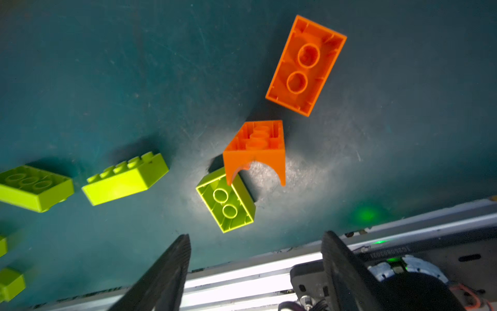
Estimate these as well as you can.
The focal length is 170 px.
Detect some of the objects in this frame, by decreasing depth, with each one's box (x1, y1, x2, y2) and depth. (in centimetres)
1. lime green toy block: [196, 167, 255, 233]; 15.8 cm
2. lime green toy block: [82, 152, 169, 206]; 14.2 cm
3. orange toy block: [266, 15, 347, 117]; 11.0 cm
4. orange arch toy block: [223, 120, 286, 186]; 10.4 cm

